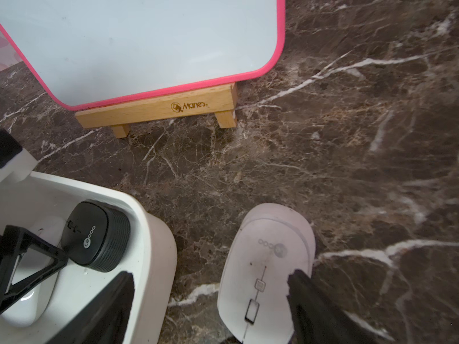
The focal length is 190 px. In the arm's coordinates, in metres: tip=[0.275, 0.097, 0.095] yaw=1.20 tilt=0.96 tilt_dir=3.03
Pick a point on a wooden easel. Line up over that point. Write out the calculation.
Wooden easel: pixel (157, 110)
Where the gripper would land: (234, 279)
Gap right in the picture: about -0.064 m
Gap up in the picture: about 0.142 m
Picture right, in the arm's axes = (cos(yaw), sin(yaw)) = (cos(1.20), sin(1.20)) = (0.362, 0.932)
Picture up, in the arm's axes = (-sin(yaw), cos(yaw)) = (-0.932, 0.362)
Move = gap right * picture right + gap up * picture up = -0.064 * (0.362, 0.932) + 0.142 * (-0.932, 0.362) = (-0.156, -0.008) m
New position = tip + move = (0.275, 0.097) + (-0.156, -0.008) = (0.119, 0.089) m
Distance to move = sqrt((-0.156)^2 + (-0.008)^2) = 0.156 m
Lined up to begin with (within 0.02 m)? 0.156 >= 0.02, so no
